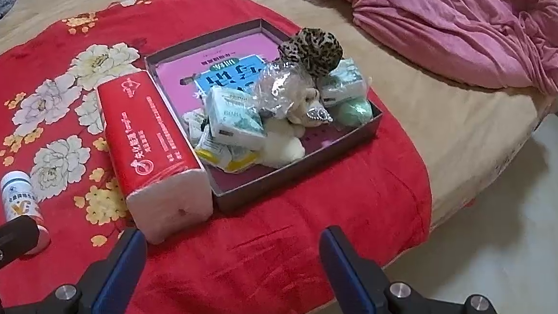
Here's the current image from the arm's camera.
Q: Jaw opening for the red tissue pack at [155, 153]? Use cm. Answer in JSON.
A: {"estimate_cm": 7.1}
Q: Where in the image can you see the tray? Answer in JSON.
A: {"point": [286, 177]}
